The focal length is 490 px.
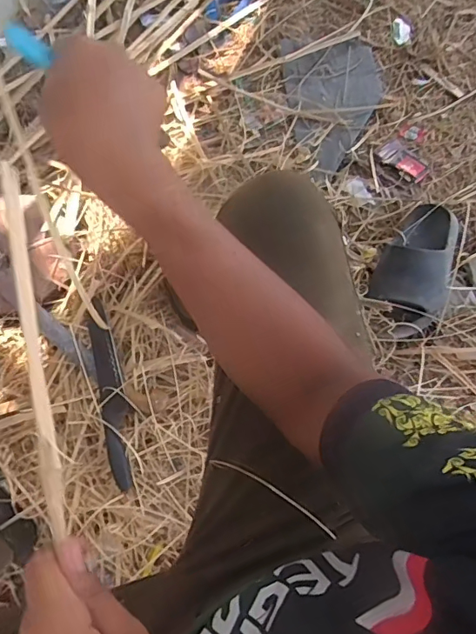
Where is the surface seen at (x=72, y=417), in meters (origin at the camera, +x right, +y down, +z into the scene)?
(-0.262, 0.158, 0.778)

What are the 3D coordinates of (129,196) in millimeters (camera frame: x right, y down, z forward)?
(-79, -87, 352)

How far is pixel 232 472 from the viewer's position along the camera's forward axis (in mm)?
437

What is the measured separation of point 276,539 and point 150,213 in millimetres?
285

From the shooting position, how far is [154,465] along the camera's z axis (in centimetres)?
77.5

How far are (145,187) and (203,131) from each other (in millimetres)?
723

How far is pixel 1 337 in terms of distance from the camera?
81.3 cm

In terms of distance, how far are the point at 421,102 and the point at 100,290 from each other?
74.0 centimetres

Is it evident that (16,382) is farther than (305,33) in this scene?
No

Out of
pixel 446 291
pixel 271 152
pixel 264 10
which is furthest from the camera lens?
pixel 264 10

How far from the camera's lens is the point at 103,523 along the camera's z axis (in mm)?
737

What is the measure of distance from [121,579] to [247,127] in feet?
2.797

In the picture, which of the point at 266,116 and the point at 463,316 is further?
the point at 266,116

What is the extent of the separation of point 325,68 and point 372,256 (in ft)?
1.486

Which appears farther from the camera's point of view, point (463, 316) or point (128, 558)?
point (463, 316)

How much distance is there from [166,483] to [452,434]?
1.902 feet

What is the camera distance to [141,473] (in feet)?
2.513

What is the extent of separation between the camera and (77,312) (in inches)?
32.15

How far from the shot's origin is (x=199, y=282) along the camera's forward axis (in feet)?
1.186

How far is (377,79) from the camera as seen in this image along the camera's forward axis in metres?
1.015

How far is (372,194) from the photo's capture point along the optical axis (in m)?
0.934

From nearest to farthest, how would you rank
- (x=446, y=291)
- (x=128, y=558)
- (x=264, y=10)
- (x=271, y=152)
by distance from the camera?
(x=128, y=558), (x=446, y=291), (x=271, y=152), (x=264, y=10)

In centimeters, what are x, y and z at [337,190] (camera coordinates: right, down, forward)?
(18.9, -24.0, 92.5)
